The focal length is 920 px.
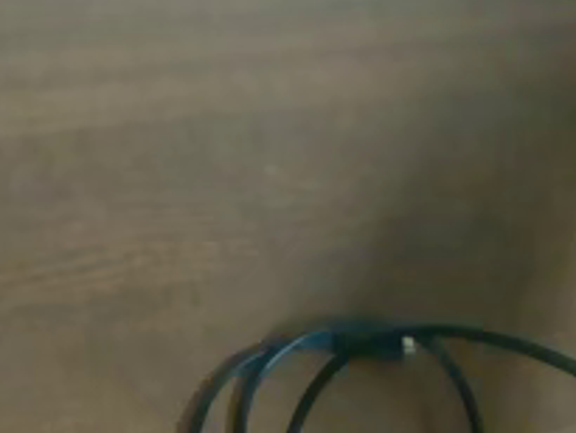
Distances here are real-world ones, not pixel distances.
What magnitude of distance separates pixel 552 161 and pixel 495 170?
0.165 ft

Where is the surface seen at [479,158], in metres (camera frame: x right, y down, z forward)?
(0.126, -0.039, 0.621)

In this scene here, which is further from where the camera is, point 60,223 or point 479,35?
point 479,35

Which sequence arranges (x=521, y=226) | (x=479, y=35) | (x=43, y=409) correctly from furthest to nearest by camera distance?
(x=479, y=35)
(x=521, y=226)
(x=43, y=409)

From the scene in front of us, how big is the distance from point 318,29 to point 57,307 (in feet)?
0.967

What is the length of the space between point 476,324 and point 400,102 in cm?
16.8

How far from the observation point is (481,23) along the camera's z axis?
2.338 ft

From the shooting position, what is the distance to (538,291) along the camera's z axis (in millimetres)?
572

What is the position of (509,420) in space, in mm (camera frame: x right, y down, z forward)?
(120, 111, 508)

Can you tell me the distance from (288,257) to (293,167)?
2.59 inches

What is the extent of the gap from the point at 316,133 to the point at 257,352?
0.545 feet

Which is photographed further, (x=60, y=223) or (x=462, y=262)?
(x=462, y=262)

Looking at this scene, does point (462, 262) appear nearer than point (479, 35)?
Yes

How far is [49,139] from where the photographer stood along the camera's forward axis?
504mm

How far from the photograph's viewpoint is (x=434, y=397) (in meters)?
0.499

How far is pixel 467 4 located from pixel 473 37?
0.039 metres

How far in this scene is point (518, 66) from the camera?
69.8 centimetres

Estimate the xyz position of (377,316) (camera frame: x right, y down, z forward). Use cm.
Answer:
(4.9, 5.6, 51.6)

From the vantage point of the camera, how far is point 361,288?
0.523m

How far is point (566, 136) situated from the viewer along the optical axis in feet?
2.191

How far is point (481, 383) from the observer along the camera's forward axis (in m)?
0.515

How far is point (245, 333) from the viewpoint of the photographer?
48.0 centimetres

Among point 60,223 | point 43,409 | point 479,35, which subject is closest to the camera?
point 43,409
